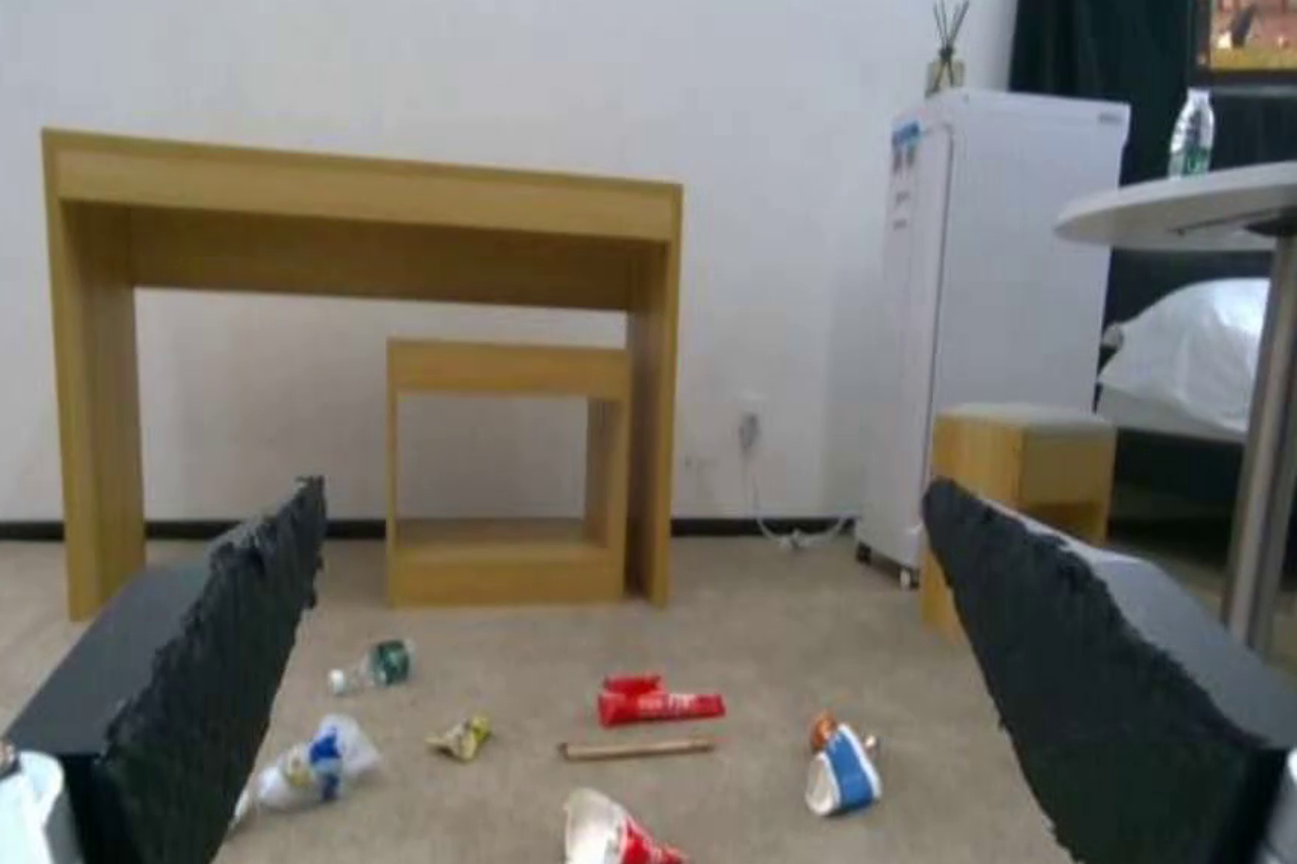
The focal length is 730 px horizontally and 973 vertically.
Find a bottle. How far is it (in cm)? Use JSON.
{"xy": [388, 665], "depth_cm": 136.9}
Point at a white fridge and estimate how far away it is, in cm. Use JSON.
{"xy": [990, 301], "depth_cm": 200.3}
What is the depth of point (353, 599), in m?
1.79
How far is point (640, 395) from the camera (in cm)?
194.3
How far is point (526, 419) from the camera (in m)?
2.38
